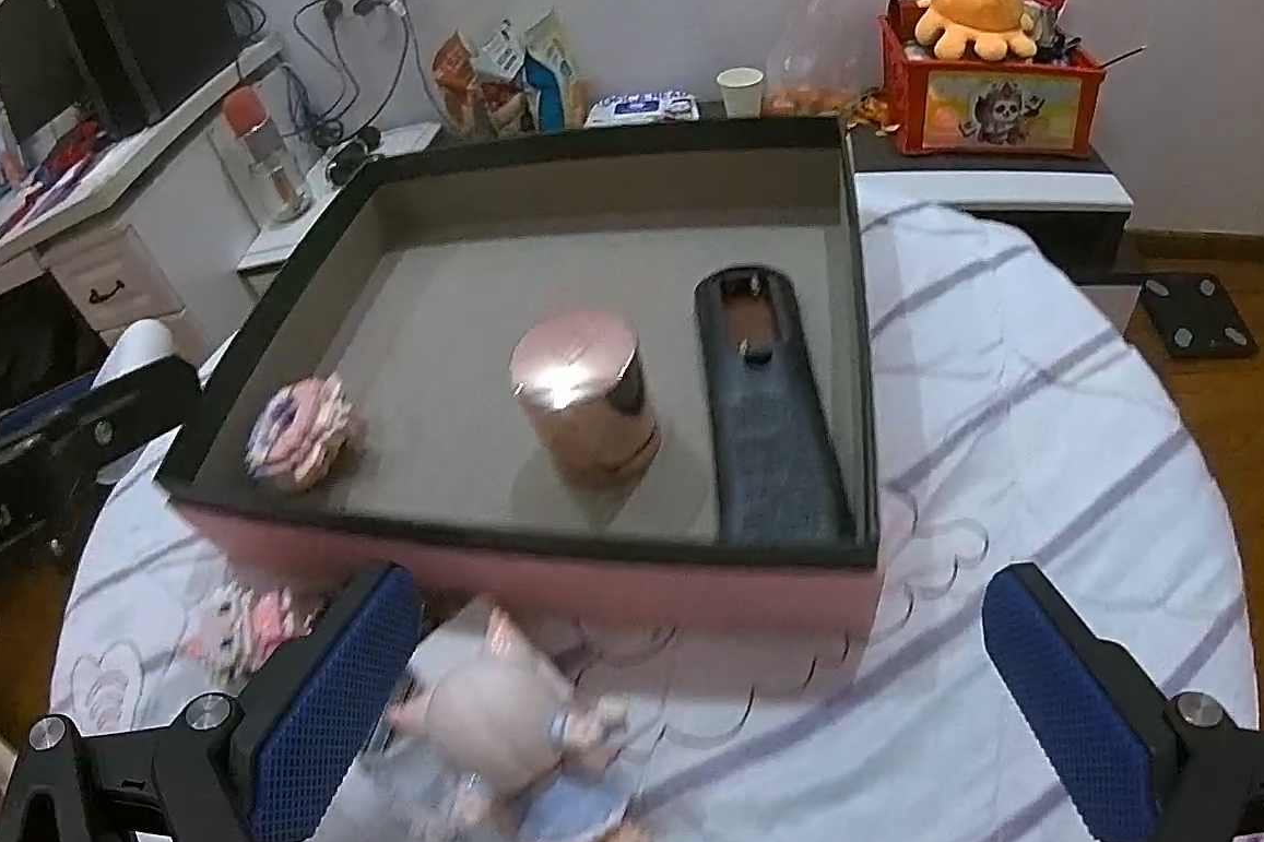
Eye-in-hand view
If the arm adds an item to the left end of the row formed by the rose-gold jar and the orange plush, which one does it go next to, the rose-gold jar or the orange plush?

The rose-gold jar.

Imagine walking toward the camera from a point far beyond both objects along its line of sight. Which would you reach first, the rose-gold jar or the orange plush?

The orange plush.

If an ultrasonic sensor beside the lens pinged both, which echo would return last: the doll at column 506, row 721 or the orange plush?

The orange plush.

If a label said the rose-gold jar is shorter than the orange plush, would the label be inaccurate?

No.

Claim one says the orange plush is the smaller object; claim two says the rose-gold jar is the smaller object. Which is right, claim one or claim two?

Claim two.

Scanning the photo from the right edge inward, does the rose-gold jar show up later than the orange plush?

Yes.

